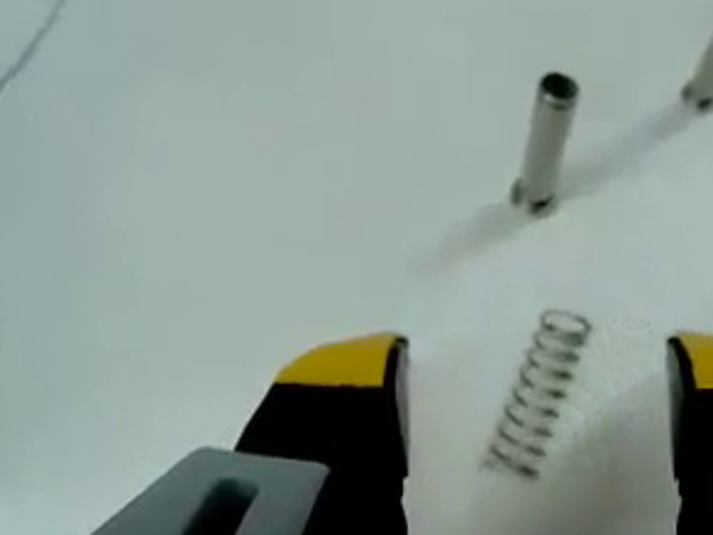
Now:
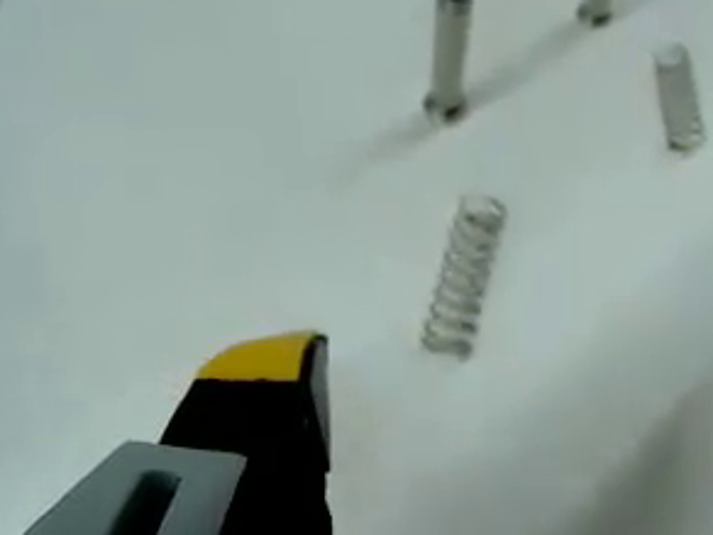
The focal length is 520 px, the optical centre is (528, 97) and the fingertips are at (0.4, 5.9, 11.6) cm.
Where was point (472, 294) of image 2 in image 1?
[544, 415]
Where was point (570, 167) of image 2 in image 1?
[663, 275]
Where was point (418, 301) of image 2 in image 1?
[487, 417]
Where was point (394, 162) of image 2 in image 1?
[473, 253]
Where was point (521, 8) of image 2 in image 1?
[621, 85]
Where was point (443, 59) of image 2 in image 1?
[537, 152]
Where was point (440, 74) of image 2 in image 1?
[532, 166]
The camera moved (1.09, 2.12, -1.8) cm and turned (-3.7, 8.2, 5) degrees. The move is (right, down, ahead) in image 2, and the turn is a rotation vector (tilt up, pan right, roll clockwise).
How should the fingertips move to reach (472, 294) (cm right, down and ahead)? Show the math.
Same point in image 1: (544, 415)
Lens distortion: too large to triangulate
Depth by eye ≈ 15.8 cm
Right of the camera ≈ -1.8 cm
Down from the camera ≈ 6.3 cm
From the fingertips = (right, down, depth) - fingertips = (-1.8, 6.3, 15.8) - (0.4, 5.9, 11.6) = (-2.2, 0.4, 4.2) cm
Is that point where the fingertips would close? no
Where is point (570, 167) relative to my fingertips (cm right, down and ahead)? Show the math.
Same point in image 1: (663, 275)
Lens distortion: too large to triangulate
Depth by eye ≈ 19.8 cm
Right of the camera = (x - centre x) · depth / focal length = (570 - 528) · 19.8 / 520 = 1.6 cm
Down from the camera = (y - centre y) · depth / focal length = (167 - 97) · 19.8 / 520 = 2.7 cm
From the fingertips = (right, down, depth) - fingertips = (1.6, 2.7, 19.8) - (0.4, 5.9, 11.6) = (1.2, -3.2, 8.2) cm
Is that point where the fingertips would close? no
